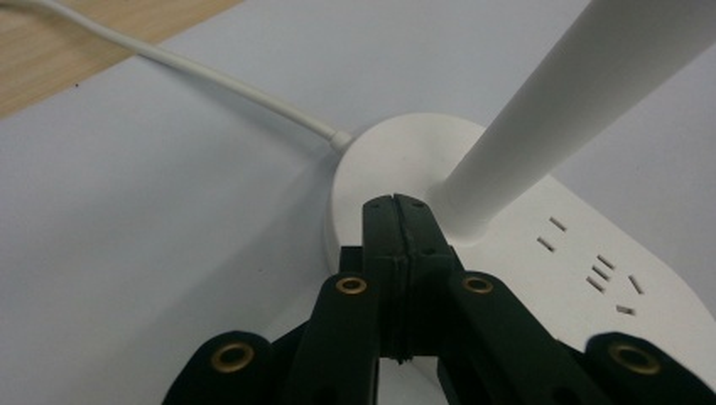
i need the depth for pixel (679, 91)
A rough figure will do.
27 cm.
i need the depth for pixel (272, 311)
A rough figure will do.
15 cm.
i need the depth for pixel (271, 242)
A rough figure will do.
16 cm.
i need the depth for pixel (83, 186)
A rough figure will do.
15 cm.
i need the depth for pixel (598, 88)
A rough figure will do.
8 cm.
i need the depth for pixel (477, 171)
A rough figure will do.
12 cm.
